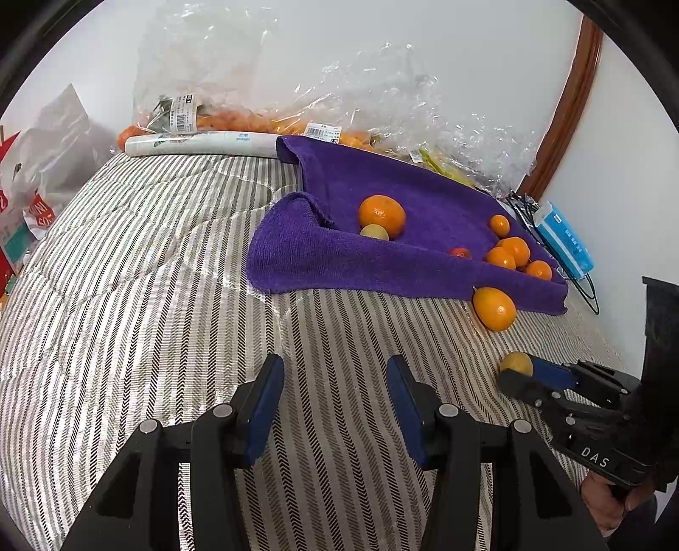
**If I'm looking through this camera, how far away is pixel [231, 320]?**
About 14.0 centimetres.

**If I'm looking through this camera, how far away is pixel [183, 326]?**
About 12.8 centimetres.

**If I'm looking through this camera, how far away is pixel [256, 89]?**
About 30.0 centimetres.

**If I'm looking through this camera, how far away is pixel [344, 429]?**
About 11.6 centimetres.

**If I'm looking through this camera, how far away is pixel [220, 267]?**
About 16.3 centimetres.

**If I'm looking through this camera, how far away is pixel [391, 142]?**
About 36.8 centimetres.

